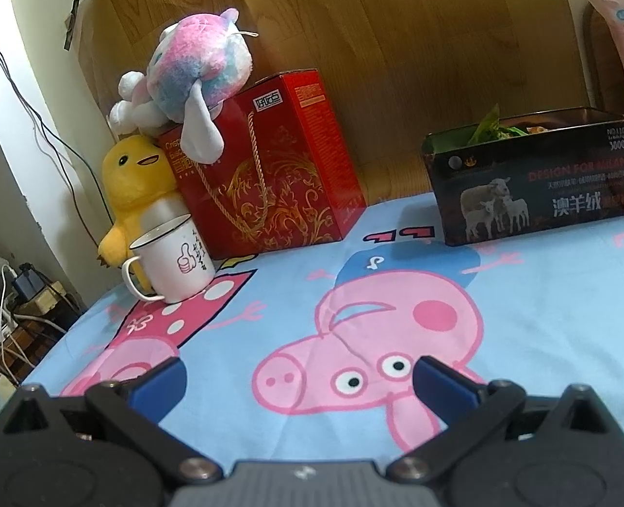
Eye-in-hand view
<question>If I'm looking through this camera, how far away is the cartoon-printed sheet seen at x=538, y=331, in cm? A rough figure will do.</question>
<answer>The cartoon-printed sheet seen at x=538, y=331 sits about 18 cm away.</answer>
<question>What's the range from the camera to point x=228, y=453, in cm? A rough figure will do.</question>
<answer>18 cm or so.</answer>
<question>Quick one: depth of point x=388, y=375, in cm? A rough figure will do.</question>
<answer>The depth is 20 cm.</answer>
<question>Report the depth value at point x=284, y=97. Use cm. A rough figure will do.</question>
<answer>Roughly 35 cm.</answer>
